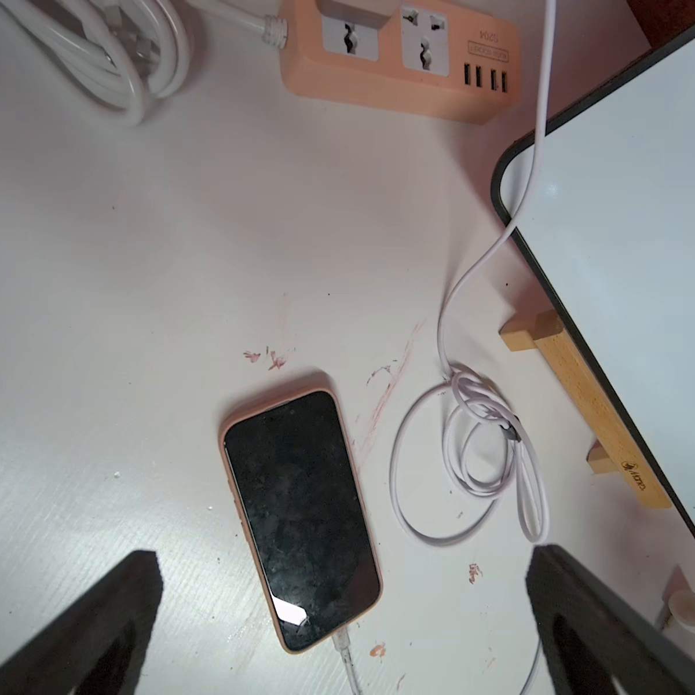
the peach power strip near (395, 65) separation from fingertips (metres) = 0.24
